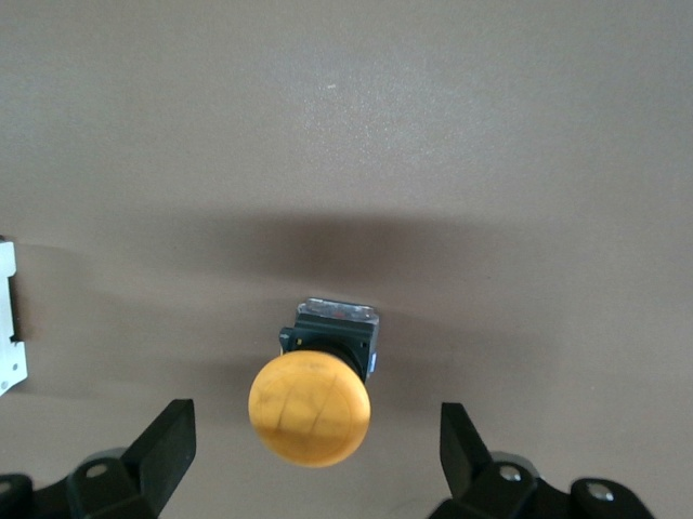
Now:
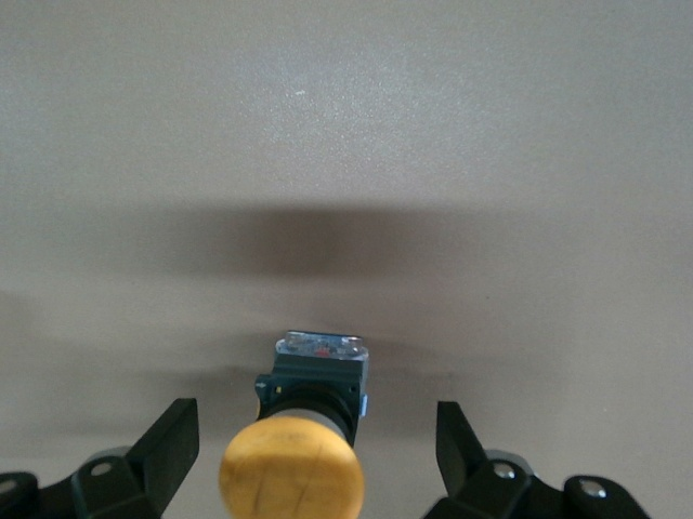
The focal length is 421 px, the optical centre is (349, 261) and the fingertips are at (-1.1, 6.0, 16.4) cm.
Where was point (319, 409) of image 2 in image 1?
[335, 353]
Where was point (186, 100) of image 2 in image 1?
[232, 88]
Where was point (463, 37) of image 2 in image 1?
[478, 43]
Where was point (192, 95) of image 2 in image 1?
[237, 85]
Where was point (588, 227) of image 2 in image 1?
[584, 219]
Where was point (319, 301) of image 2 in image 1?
[337, 282]
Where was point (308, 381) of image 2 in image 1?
[325, 335]
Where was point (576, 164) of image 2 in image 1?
[575, 161]
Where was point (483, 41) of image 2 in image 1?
[495, 47]
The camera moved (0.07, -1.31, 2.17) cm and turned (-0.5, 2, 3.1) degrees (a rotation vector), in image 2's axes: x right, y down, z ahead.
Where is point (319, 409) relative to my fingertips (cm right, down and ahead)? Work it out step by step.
Same point in image 1: (335, 353)
Lens distortion: small
Corrected for the turn = (335, 353) rotated by (0.5, -2, -3.1) degrees = (325, 350)
Disparity in y = 350 - 409 = -59 px
Pixels from centre = 350 - 261 = 89 px
Depth = (focal length * move down - pixels from centre * move ahead) / disparity = (421 * (-1.31) - 89 * 2.17) / (-59) = (-551.51 - 193.13) / (-59) = -744.64 / (-59) = 12.6 cm
Right of the camera = (x - centre x) * depth / focal length = (319 - 349) * 12.6 / 421 = -0.9 cm
Down from the camera = (y - centre y) * depth / focal length = (409 - 261) * 12.6 / 421 = 4.4 cm
From the fingertips = (right, down, depth) - fingertips = (-0.9, 4.4, 12.6) - (-1.1, 6.0, 16.4) = (0.2, -1.6, -3.8) cm
If I closed now, would that point be between the fingertips? no
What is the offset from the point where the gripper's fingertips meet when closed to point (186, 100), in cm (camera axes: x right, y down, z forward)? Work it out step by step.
Same point in image 1: (232, 88)
Lens distortion: small
Corrected for the turn = (232, 88) rotated by (0.5, -2, -3.1) degrees = (206, 89)
Disparity in x = 206 - 186 = 20 px
Pixels from centre = 206 - 349 = -143 px
Depth = (focal length * move right - pixels from centre * move ahead) / disparity = (421 * 0.07 - (-143) * 2.17) / 20 = (29.47 - (-310.31)) / 20 = 339.78 / 20 = 17.0 cm
Right of the camera = (x - centre x) * depth / focal length = (186 - 349) * 17.0 / 421 = -6.6 cm
Down from the camera = (y - centre y) * depth / focal length = (100 - 261) * 17.0 / 421 = -6.5 cm
From the fingertips = (right, down, depth) - fingertips = (-6.6, -6.5, 17.0) - (-1.1, 6.0, 16.4) = (-5.5, -12.5, 0.6) cm
If I closed now, would that point be between the fingertips? no
